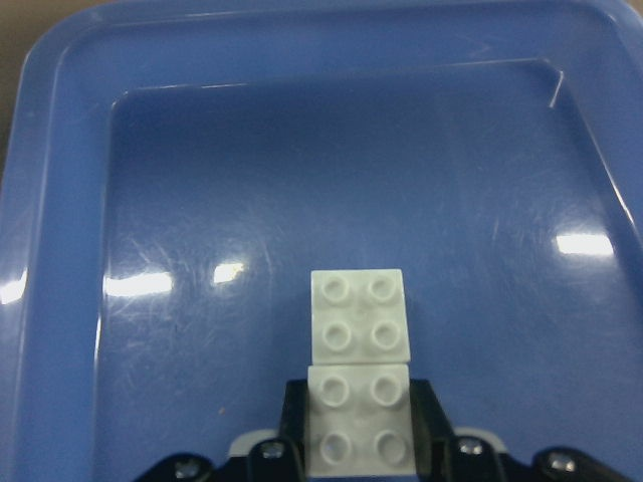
* **estimated depth of the white blocks at 359,325 (cm):** 15
* **camera range to the spot at pixel 332,58 (cm):** 22
